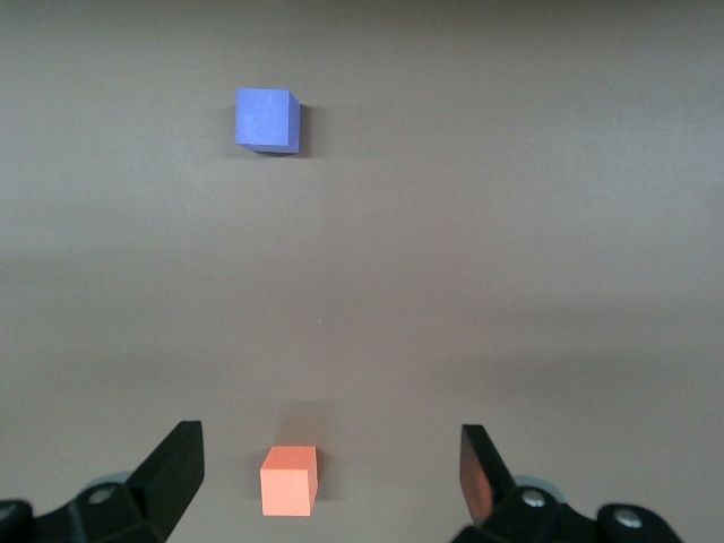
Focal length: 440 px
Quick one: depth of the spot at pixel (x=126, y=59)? 54.1 centimetres.
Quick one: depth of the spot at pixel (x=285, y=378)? 58.6 centimetres.
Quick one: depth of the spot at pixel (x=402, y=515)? 60.5 centimetres.
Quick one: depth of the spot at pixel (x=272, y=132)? 48.7 centimetres.
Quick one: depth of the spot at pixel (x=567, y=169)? 53.5 centimetres.
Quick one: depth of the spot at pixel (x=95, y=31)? 53.8 centimetres.
